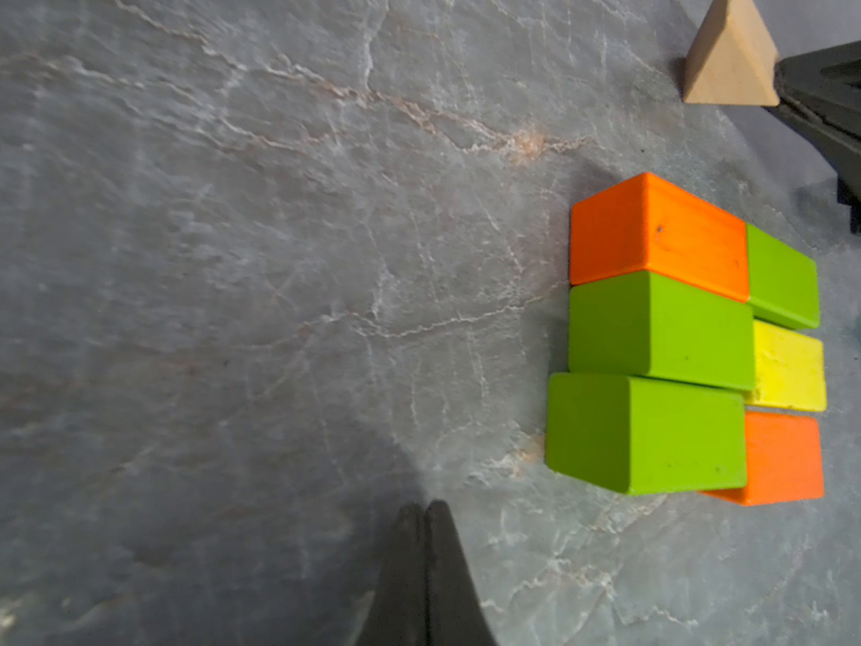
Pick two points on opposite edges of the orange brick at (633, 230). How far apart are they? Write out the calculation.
True size: about 6.3 cm
Opposite edges: (571, 224), (746, 242)
Size in pixels = sqrt((746 - 571)^2 + (242 - 224)^2) = 176 px
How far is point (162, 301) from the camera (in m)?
0.08
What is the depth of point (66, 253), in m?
0.07
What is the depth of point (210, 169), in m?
0.09
